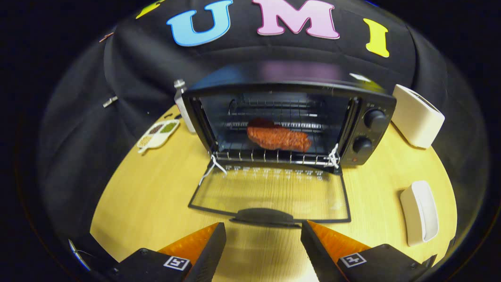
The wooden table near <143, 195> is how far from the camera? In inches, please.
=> 12.3 inches.
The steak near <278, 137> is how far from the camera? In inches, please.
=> 9.3 inches.
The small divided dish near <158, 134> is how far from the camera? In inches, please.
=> 17.9 inches.
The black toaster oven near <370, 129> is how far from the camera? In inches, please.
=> 7.5 inches.
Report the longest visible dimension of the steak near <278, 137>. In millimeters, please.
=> 106 millimeters.
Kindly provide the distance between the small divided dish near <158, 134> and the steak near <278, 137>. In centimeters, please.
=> 45.6 centimeters.
